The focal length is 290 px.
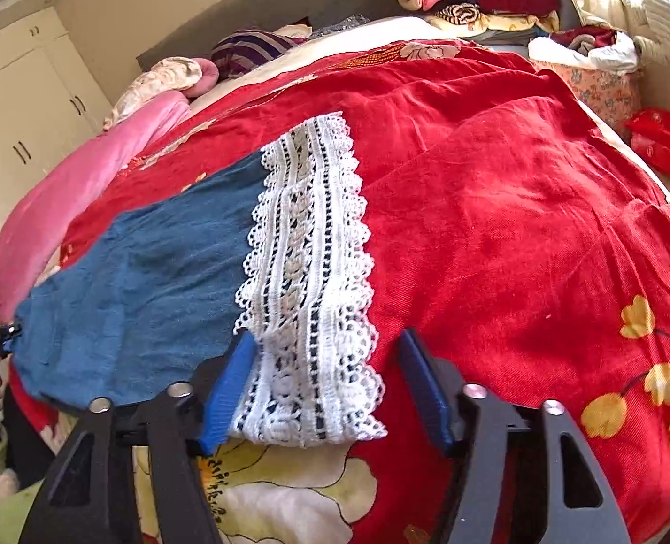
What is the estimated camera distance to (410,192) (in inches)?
5.91

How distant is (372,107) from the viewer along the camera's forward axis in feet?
0.688

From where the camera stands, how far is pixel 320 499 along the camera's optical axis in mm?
78

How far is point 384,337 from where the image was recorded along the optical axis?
10.9cm

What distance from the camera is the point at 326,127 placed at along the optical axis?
0.175m

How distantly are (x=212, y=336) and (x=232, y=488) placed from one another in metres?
0.074

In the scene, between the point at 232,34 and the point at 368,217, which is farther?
the point at 232,34

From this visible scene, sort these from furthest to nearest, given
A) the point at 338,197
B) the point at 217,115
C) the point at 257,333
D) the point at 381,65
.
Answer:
the point at 217,115 > the point at 381,65 > the point at 338,197 > the point at 257,333

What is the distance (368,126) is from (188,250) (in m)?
0.160

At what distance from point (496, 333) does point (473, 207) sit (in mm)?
64

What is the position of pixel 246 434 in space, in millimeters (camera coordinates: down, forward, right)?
(62, 94, -33)

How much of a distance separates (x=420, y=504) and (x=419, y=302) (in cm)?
7.7

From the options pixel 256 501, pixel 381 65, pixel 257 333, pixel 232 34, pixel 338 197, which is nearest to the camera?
pixel 256 501

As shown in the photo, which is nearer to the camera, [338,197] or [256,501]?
[256,501]

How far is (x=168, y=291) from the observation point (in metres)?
0.166

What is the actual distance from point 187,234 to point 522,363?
0.693ft

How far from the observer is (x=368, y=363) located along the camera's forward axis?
10.4 centimetres

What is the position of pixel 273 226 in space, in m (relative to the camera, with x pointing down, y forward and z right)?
(-0.025, 0.156, -0.034)

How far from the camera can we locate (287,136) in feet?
0.617

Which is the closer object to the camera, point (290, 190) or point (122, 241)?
point (290, 190)

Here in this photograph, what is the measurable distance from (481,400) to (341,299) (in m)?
0.062

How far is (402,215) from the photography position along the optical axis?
0.143 meters

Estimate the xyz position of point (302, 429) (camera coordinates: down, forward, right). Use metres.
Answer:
(0.054, 0.088, -0.011)
